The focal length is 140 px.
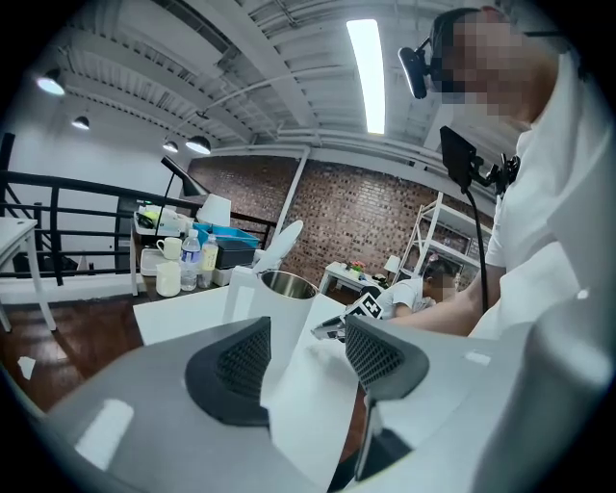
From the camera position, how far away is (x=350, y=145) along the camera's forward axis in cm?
205.7

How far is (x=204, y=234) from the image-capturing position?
73.8cm

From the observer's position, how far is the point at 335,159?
2378 mm

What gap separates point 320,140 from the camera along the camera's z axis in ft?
7.064

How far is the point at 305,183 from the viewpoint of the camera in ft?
8.597

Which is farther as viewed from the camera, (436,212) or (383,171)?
(383,171)

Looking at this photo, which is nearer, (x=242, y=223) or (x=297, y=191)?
(x=297, y=191)

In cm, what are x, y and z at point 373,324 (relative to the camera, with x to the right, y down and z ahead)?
(3.9, 4.7, 7.6)

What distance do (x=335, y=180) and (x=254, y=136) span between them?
104.46 inches

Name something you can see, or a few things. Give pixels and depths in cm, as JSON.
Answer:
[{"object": "teapot", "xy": [274, 299], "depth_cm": 26.3}]

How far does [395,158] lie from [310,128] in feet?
4.985

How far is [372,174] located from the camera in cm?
221.8

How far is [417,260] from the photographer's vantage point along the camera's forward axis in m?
2.021

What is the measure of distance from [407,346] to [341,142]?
8.943 ft

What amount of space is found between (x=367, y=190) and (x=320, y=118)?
5.110ft

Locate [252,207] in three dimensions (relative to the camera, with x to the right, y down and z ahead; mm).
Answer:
(-1263, -874, 3121)

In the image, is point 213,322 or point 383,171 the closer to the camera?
point 213,322

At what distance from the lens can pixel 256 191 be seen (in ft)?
10.140
